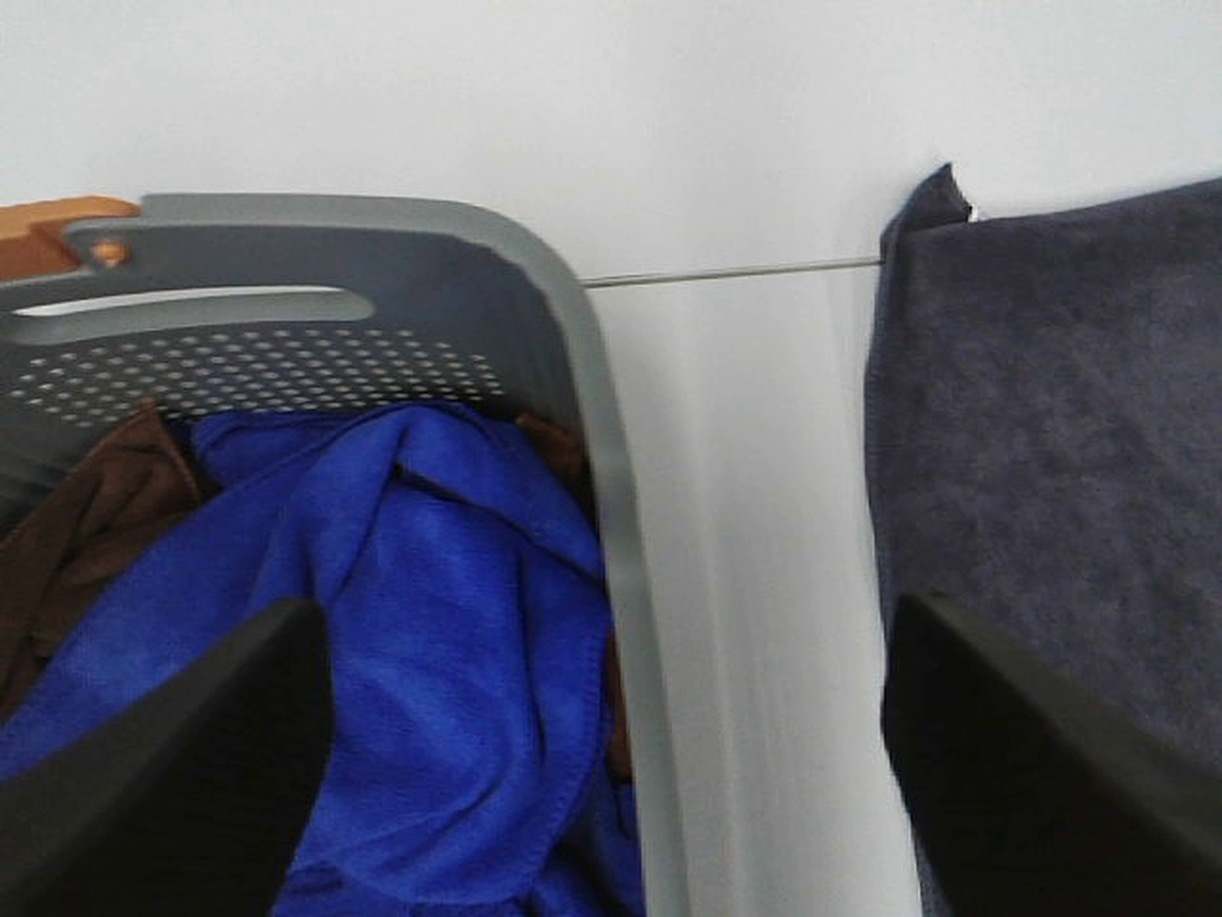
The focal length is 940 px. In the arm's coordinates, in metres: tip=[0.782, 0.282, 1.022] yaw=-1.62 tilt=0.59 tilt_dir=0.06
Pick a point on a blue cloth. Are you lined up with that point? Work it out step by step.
Blue cloth: pixel (421, 612)
Going straight down, the gripper lands at: (630, 646)
Offset right in the picture ≈ -0.078 m
Offset up in the picture ≈ 0.009 m
Picture right, in the arm's axes = (cos(yaw), sin(yaw)) = (cos(-1.62), sin(-1.62)) = (-0.049, -0.999)
Picture up, in the arm's axes = (-sin(yaw), cos(yaw)) = (0.999, -0.049)
Move = offset right × picture right + offset up × picture up = -0.078 × (-0.049, -0.999) + 0.009 × (0.999, -0.049) = (0.013, 0.077) m
Target = tip + move = (0.782, 0.282) + (0.013, 0.077) = (0.795, 0.359) m
Distance to move = √(0.013² + 0.077²) = 0.078 m
Lined up (within 0.02 m)? 0.078 ≥ 0.02, so no
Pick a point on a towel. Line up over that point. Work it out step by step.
Towel: pixel (1070, 442)
Going straight down, the gripper lands at: (630, 646)
Offset right in the picture ≈ 0.190 m
Offset up in the picture ≈ 0.089 m
Picture right, in the arm's axes = (cos(yaw), sin(yaw)) = (cos(-1.62), sin(-1.62)) = (-0.049, -0.999)
Picture up, in the arm's axes = (-sin(yaw), cos(yaw)) = (0.999, -0.049)
Move = offset right × picture right + offset up × picture up = 0.190 × (-0.049, -0.999) + 0.089 × (0.999, -0.049) = (0.080, -0.194) m
Target = tip + move = (0.782, 0.282) + (0.080, -0.194) = (0.862, 0.088) m
Distance to move = √(0.080² + (-0.194)²) = 0.210 m
Lined up to begin with (within 0.02 m)? 0.210 ≥ 0.02, so no
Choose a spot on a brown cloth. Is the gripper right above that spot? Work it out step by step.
Brown cloth: pixel (77, 535)
Going straight down, the gripper lands at: (630, 646)
Offset right in the picture ≈ -0.215 m
Offset up in the picture ≈ 0.037 m
Picture right, in the arm's axes = (cos(yaw), sin(yaw)) = (cos(-1.62), sin(-1.62)) = (-0.049, -0.999)
Picture up, in the arm's axes = (-sin(yaw), cos(yaw)) = (0.999, -0.049)
Move = offset right × picture right + offset up × picture up = -0.215 × (-0.049, -0.999) + 0.037 × (0.999, -0.049) = (0.047, 0.213) m
Target = tip + move = (0.782, 0.282) + (0.047, 0.213) = (0.829, 0.495) m
Distance to move = √(0.047² + 0.213²) = 0.218 m
Lined up (within 0.02 m)? 0.218 ≥ 0.02, so no
